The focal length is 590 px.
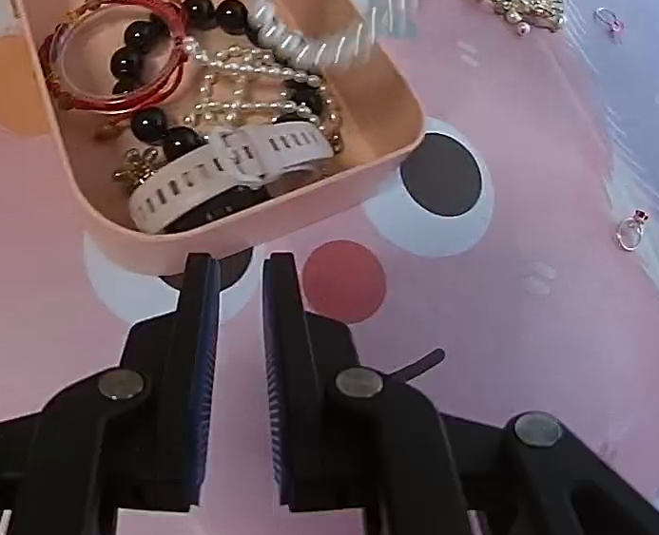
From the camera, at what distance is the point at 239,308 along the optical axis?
225 millimetres

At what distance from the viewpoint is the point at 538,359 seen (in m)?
0.255

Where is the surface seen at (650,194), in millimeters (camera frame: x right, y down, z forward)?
(190, -30, 306)

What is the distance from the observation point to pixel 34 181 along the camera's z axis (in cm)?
21.4

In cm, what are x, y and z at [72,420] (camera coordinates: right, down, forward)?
(-3.3, 2.2, 7.1)

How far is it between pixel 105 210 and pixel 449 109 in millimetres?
173

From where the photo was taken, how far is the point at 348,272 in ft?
0.795

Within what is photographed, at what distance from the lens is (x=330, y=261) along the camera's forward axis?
24.1 centimetres

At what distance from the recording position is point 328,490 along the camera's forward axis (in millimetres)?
72

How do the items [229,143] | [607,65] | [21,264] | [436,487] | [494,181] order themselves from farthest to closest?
[607,65], [494,181], [21,264], [229,143], [436,487]

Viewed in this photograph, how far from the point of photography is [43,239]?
209 mm

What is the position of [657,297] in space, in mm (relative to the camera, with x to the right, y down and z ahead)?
(179, 28, 285)

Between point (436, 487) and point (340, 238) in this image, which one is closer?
point (436, 487)

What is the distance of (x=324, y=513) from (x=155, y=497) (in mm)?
157

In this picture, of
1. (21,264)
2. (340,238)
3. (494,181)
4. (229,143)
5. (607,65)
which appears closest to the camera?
(229,143)

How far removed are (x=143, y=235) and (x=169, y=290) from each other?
0.048 m

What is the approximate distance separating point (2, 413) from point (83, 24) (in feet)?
0.573

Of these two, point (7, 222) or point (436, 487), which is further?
point (7, 222)

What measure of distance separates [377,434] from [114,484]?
0.111 feet

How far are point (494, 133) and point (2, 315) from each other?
24.1 centimetres

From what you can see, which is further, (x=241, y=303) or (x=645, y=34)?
(x=645, y=34)

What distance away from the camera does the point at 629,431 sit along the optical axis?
0.257 m

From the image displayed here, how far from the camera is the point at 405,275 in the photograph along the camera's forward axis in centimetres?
24.9
